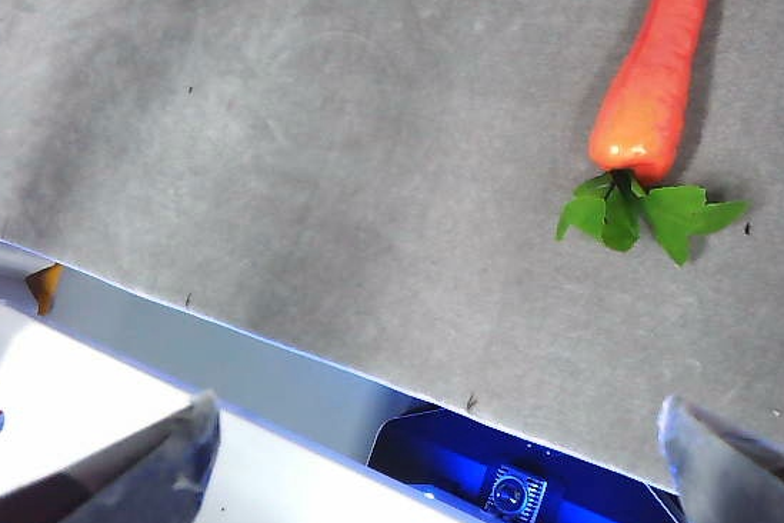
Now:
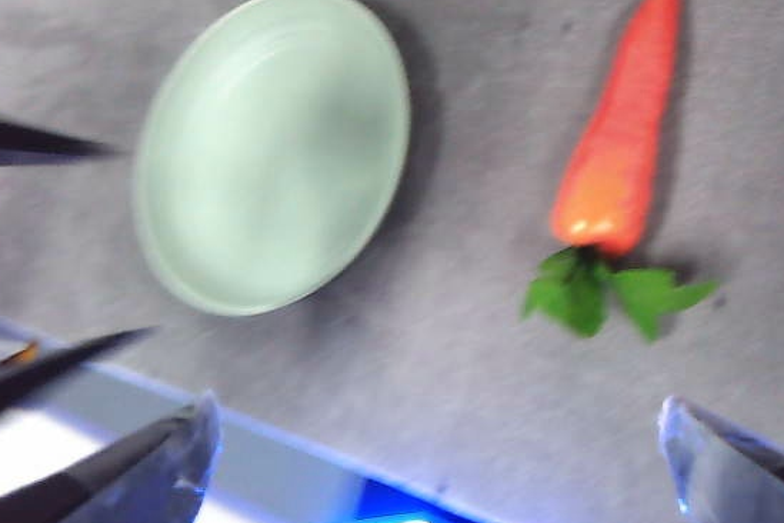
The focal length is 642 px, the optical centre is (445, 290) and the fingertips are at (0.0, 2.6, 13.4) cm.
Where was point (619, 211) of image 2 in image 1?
[653, 137]
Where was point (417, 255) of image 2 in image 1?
[452, 187]
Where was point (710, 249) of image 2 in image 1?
[739, 179]
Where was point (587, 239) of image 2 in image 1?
[621, 163]
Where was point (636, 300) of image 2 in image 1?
[667, 223]
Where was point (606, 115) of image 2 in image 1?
[643, 46]
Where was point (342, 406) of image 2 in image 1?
[375, 329]
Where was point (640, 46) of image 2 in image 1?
out of view
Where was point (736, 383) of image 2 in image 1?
[760, 304]
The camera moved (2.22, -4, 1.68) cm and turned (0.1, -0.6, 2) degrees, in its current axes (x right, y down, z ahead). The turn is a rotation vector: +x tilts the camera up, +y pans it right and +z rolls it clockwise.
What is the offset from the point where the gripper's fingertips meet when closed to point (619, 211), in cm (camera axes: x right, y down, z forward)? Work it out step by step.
Same point in image 1: (653, 137)
Lens distortion: small
Corrected for the turn = (653, 137) rotated by (-0.1, 0.6, -2) degrees = (655, 130)
Shift in y = 130 − 211 = -81 px
Pixels from centre = 130 − 290 = -160 px
Depth = (focal length × move down − pixels from centre × move ahead) / shift = (642 × (-4) − (-160) × 1.68) / (-81) = (-2568 − (-268.8)) / (-81) = -2299.2 / (-81) = 28.4 cm
Right of the camera = (x − centre x) × depth / focal length = (619 − 445) × 28.4 / 642 = 7.7 cm
Down from the camera = (y − centre y) × depth / focal length = (211 − 290) × 28.4 / 642 = -3.5 cm
From the fingertips = (right, down, depth) − fingertips = (7.7, -3.5, 28.4) − (0.0, 2.6, 13.4) = (7.7, -6.1, 15.0) cm
Between the fingers? no
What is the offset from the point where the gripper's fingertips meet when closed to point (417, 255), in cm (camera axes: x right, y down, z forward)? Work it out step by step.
Same point in image 1: (452, 187)
Lens distortion: small
Corrected for the turn = (452, 187) rotated by (-0.1, 0.6, -2) degrees = (455, 188)
Shift in y = 188 − 255 = -67 px
Pixels from centre = 188 − 290 = -102 px
Depth = (focal length × move down − pixels from centre × move ahead) / shift = (642 × (-4) − (-102) × 1.68) / (-67) = (-2568 − (-171.36)) / (-67) = -2396.64 / (-67) = 35.8 cm
Right of the camera = (x − centre x) × depth / focal length = (417 − 445) × 35.8 / 642 = -1.6 cm
Down from the camera = (y − centre y) × depth / focal length = (255 − 290) × 35.8 / 642 = -2.0 cm
From the fingertips = (right, down, depth) − fingertips = (-1.6, -2.0, 35.8) − (0.0, 2.6, 13.4) = (-1.6, -4.6, 22.4) cm
Between the fingers? no
